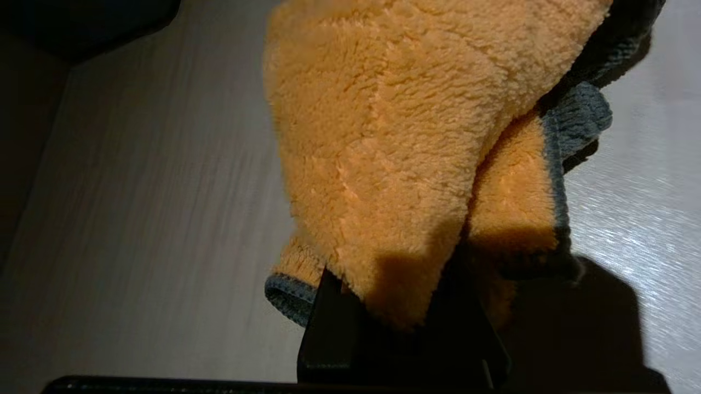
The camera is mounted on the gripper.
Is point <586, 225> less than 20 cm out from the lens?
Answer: yes
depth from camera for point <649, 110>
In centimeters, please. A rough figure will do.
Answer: 12 cm
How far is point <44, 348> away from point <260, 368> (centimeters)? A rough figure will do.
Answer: 21 cm
